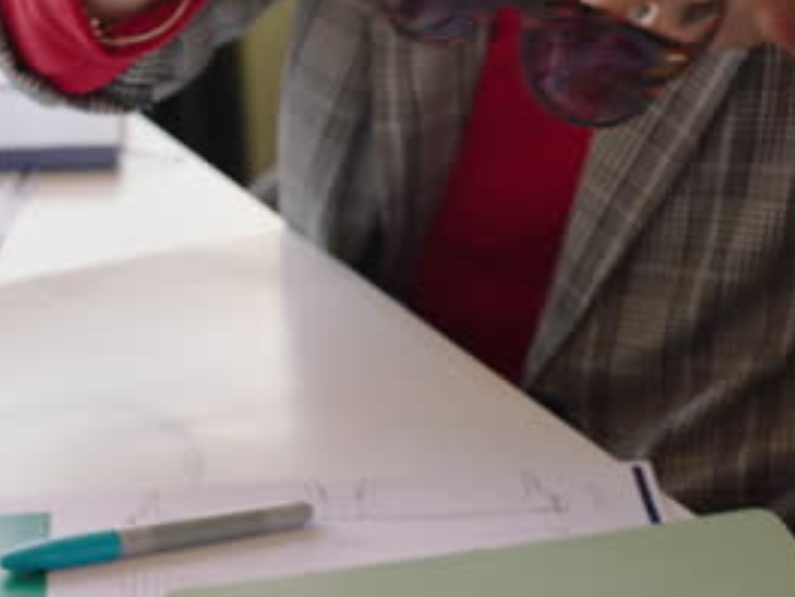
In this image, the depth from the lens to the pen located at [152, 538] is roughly 1.05m.
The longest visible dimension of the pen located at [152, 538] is 0.14m.
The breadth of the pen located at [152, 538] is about 0.01m.
